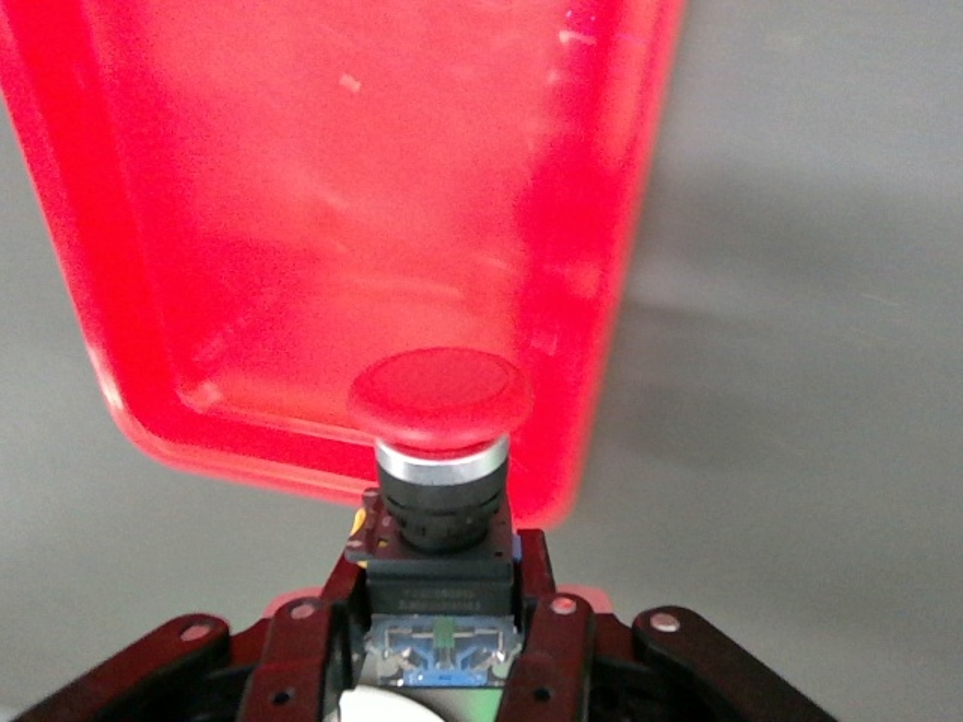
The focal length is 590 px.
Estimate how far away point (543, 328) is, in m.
0.283
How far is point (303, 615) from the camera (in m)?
0.115
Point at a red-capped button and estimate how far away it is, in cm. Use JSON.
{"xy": [426, 399], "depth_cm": 12.8}
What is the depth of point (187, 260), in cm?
29.8
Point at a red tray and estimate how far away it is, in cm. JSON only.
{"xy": [295, 191], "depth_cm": 26.8}
